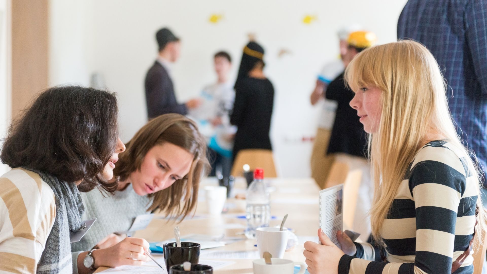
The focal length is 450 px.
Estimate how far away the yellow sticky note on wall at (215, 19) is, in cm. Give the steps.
Edge pixels: (208, 17), (222, 17)
True size ≈ 14.8 cm
Size in pixels = 222 - 208 = 14 px
Depth = focal length * true size / size in pixels = 450 * 14.8 / 14 = 475.7 cm
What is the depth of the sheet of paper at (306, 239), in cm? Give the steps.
Edge pixels: (298, 240), (318, 240)
True size ≈ 6.0 cm
Size in pixels = 318 - 298 = 20 px
Depth = focal length * true size / size in pixels = 450 * 6.0 / 20 = 135.0 cm
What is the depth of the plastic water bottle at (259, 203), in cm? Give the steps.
Edge pixels: (256, 168), (254, 238)
True size ≈ 25.6 cm
Size in pixels = sqrt((256 - 254)^2 + (238 - 168)^2) = 70 px
Depth = focal length * true size / size in pixels = 450 * 25.6 / 70 = 164.6 cm
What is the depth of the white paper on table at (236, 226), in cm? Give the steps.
Edge pixels: (224, 225), (245, 225)
True size ≈ 7.4 cm
Size in pixels = 245 - 224 = 21 px
Depth = focal length * true size / size in pixels = 450 * 7.4 / 21 = 158.6 cm
